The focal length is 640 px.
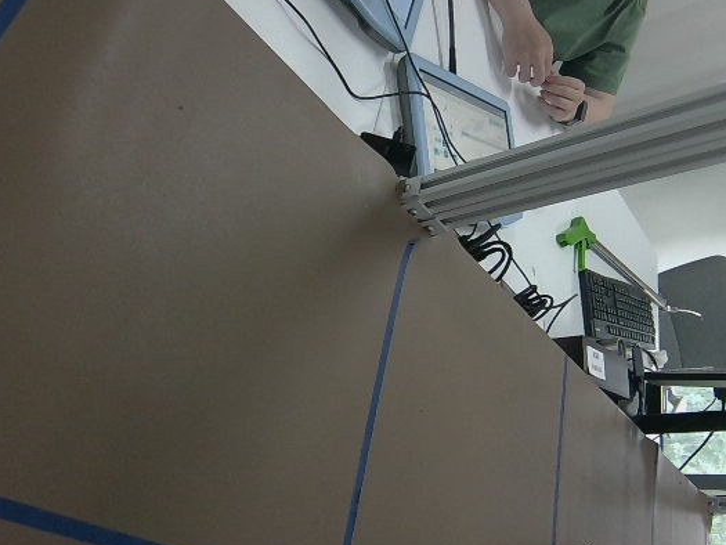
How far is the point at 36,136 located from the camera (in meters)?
0.384

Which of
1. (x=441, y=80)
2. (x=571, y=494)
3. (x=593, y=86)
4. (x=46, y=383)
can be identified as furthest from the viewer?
(x=593, y=86)

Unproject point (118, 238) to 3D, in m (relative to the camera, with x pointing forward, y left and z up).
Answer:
(0.414, 0.156, 0.022)

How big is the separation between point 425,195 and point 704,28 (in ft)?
7.962

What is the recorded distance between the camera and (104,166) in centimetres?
41.5

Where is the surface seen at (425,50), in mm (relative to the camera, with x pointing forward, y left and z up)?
(979, -95, 338)

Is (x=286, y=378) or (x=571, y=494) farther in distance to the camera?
(x=571, y=494)

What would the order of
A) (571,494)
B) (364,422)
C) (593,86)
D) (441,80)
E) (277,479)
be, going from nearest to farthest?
(277,479)
(364,422)
(571,494)
(441,80)
(593,86)

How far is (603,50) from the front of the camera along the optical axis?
4.657 feet

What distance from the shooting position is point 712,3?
7.984 ft

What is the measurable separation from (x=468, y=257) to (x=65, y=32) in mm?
491

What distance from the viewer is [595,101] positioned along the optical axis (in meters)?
1.423

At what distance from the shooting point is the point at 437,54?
100.6 centimetres

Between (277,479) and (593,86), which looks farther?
(593,86)

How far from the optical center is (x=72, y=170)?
1.306ft

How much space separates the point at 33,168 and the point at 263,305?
18.8cm

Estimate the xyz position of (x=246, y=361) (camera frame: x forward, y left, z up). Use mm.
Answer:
(477, 86, -66)

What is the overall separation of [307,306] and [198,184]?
0.445 ft

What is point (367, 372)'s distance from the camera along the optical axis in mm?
582

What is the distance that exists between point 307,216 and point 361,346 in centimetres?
12.8

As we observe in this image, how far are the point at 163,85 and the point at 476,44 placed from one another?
78.9 cm

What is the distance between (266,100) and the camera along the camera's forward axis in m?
0.540

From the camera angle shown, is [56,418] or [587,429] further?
[587,429]
